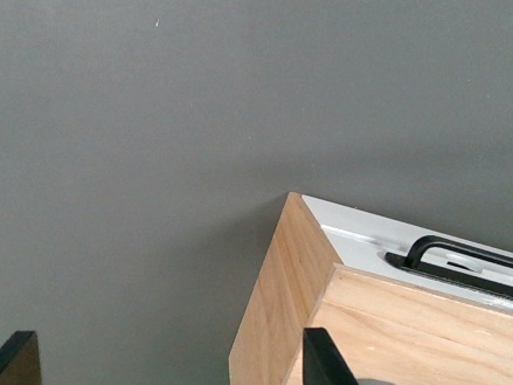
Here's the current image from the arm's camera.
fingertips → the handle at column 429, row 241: 325 mm
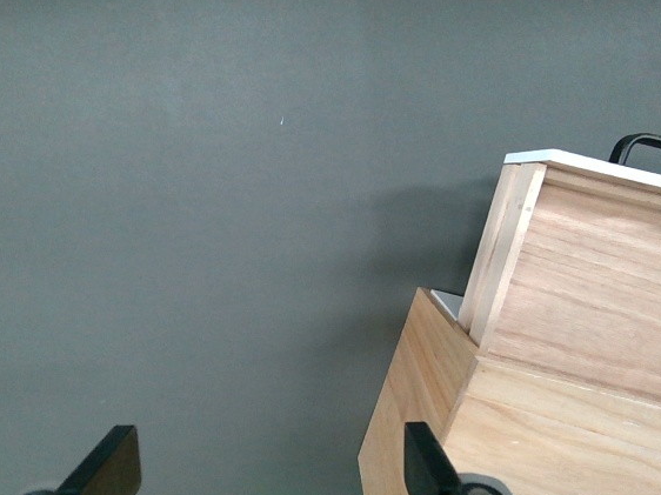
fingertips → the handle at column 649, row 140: 400 mm
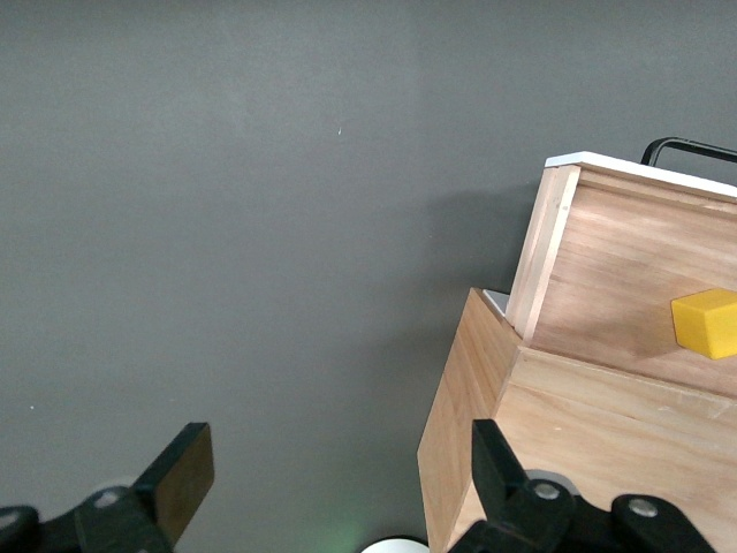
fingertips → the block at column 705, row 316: 397 mm
